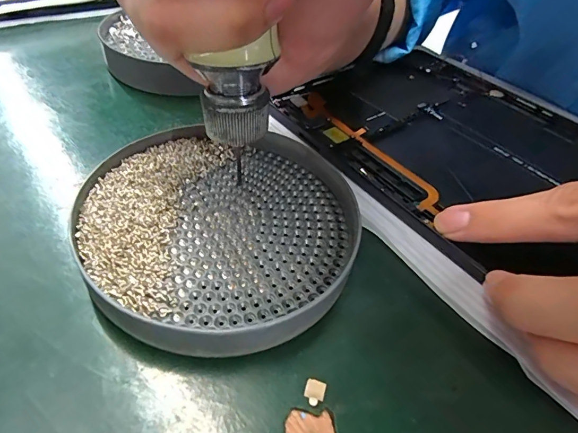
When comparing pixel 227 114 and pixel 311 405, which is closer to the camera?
pixel 311 405

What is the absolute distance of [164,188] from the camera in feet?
0.551

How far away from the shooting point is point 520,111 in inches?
10.78

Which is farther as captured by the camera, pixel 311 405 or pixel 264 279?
pixel 264 279

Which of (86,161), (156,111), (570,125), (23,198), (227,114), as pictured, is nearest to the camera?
(227,114)

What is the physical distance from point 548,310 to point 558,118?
196 millimetres

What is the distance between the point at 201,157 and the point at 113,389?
110 millimetres

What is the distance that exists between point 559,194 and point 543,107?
152mm

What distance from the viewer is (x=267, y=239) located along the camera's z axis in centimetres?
16.1

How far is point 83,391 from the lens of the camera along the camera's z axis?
0.384 ft

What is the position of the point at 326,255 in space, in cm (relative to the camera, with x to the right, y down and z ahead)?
(1.5, 1.6, 15.9)

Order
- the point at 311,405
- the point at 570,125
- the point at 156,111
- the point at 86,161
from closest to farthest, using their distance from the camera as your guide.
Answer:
the point at 311,405
the point at 86,161
the point at 156,111
the point at 570,125

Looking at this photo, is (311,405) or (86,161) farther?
(86,161)

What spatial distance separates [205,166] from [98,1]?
25.9cm

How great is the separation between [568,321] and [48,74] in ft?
0.996

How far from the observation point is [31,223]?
0.526ft

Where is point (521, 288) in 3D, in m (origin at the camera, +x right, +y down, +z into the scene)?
(0.075, 0.023, 0.132)

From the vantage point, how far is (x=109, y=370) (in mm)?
123

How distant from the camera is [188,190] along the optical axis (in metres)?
0.174

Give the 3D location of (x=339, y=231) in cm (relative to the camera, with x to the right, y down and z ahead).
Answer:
(2.1, 0.6, 16.8)

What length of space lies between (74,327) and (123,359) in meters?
0.024

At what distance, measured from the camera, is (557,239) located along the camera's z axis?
0.151m

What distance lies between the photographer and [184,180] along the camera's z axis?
17.6 centimetres
